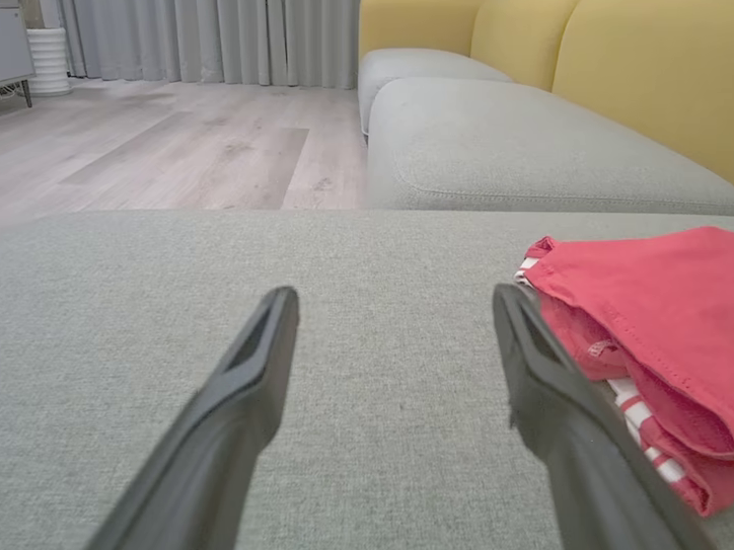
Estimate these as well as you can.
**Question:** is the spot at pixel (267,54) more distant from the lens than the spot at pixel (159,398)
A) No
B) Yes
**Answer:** B

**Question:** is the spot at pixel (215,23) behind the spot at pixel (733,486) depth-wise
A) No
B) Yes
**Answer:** B

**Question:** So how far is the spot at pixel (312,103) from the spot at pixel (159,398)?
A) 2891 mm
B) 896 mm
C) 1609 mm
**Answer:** A

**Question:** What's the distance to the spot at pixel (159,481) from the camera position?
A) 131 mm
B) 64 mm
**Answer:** B

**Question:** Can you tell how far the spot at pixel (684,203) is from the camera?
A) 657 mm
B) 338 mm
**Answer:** A

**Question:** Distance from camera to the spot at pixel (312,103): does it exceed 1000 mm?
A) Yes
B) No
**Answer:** A

